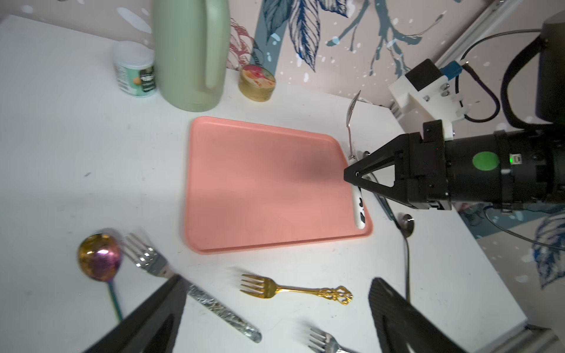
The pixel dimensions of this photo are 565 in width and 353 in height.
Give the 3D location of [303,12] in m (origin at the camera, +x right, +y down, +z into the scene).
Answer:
(0.064, -0.396, 0.522)

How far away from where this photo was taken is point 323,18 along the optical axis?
21.41 inches

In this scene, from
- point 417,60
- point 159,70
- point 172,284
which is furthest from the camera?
point 417,60

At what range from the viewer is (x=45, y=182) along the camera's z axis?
0.27 m

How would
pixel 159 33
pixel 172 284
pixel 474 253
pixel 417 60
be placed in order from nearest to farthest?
1. pixel 172 284
2. pixel 159 33
3. pixel 474 253
4. pixel 417 60

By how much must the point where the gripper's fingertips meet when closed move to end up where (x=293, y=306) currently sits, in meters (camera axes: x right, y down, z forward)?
(0.021, 0.142, 0.209)

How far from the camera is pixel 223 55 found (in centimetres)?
33.8

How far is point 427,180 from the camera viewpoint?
16.1 centimetres

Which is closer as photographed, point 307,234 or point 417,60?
point 307,234

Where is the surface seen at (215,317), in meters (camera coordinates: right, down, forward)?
(-0.085, 0.180, 0.263)

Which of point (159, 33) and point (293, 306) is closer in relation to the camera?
point (293, 306)

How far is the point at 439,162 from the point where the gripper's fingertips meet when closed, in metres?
0.16

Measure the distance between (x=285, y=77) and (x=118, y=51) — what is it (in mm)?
439

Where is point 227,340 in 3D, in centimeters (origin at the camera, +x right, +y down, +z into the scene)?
(-6.6, 20.2, 25.5)

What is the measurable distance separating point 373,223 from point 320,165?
0.17m

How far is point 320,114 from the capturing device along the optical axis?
622mm

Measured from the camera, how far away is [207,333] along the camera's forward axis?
25.1cm

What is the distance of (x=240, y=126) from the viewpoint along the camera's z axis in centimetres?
45.8

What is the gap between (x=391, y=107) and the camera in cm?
87.7

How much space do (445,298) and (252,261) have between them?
0.43 metres

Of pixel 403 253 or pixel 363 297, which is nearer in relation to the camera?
pixel 363 297

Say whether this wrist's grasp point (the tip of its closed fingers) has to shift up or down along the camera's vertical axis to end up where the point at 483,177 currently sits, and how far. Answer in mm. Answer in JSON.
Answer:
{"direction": "up", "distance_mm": 47}

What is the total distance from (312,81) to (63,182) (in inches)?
26.04

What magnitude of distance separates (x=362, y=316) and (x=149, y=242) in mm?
355

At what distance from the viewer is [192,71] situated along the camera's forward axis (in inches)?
14.00

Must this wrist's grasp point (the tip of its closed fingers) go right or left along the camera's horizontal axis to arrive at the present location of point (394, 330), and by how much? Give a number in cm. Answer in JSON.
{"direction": "right", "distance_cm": 4.5}

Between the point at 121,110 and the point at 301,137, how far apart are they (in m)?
0.38
